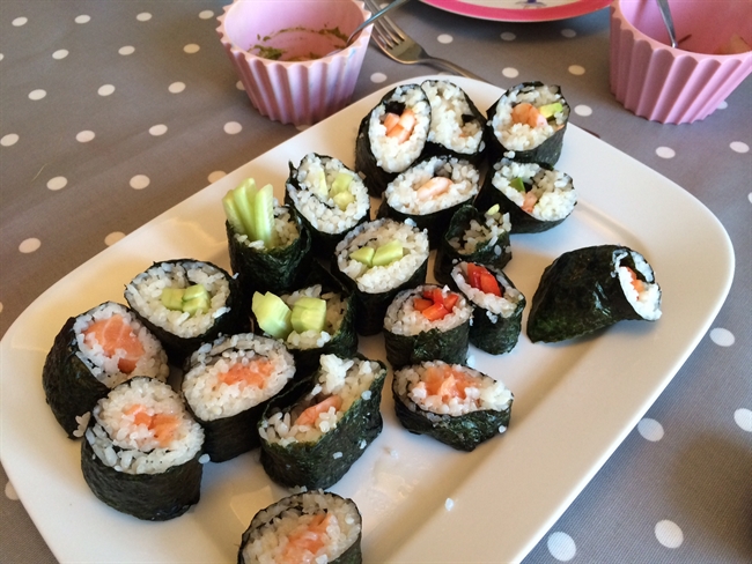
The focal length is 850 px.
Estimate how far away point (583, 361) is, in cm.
32.2
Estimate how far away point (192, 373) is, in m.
0.30
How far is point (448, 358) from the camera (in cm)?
31.8
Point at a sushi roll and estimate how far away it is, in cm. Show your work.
Position in the image: (144, 451)
Opposite edges: (127, 380), (160, 520)
Apparent size = √((160 − 127)² + (520 − 380)²) = 144 px
True size ≈ 4.8 cm
Depth = focal length × true size ÷ apparent size = 850 × 4.8 ÷ 144 = 28.3 cm
